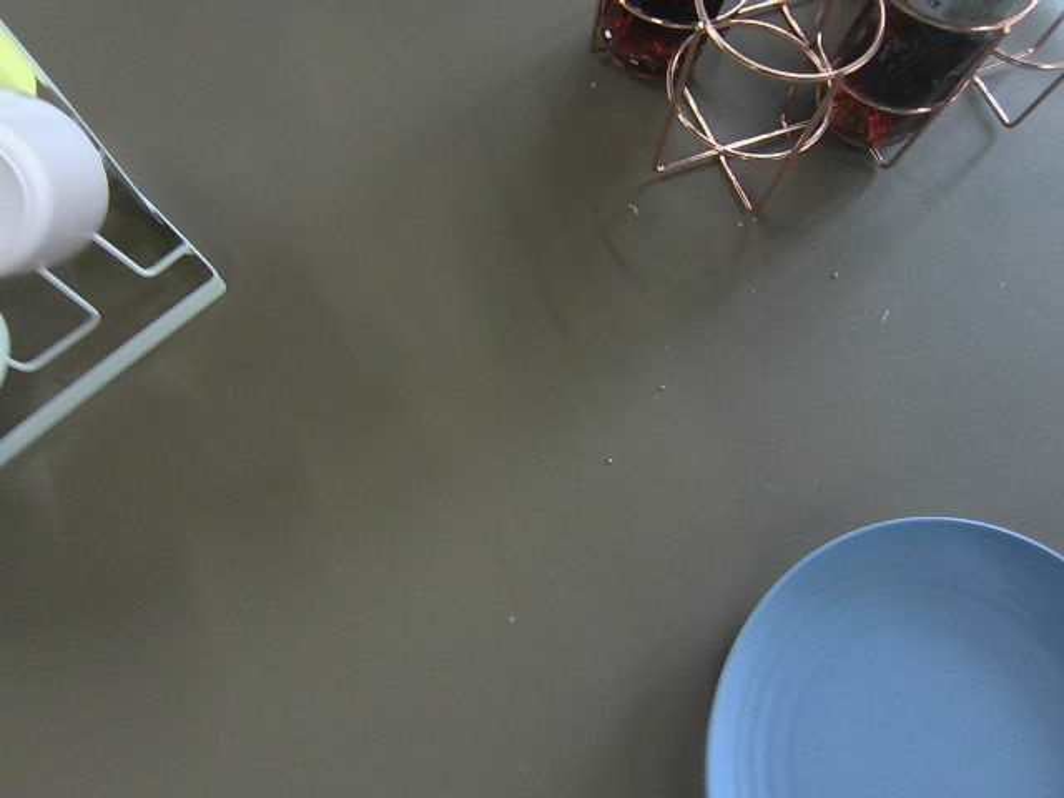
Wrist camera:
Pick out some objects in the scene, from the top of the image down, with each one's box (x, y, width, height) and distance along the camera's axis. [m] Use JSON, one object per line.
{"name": "dark red glass", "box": [602, 0, 121, 76], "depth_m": 0.436}
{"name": "dark red glass", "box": [831, 2, 165, 144], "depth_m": 0.376}
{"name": "white dish rack", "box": [0, 53, 226, 413], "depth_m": 0.387}
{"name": "white cup", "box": [0, 91, 110, 185], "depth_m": 0.262}
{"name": "blue plate", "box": [707, 519, 357, 279], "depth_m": 0.367}

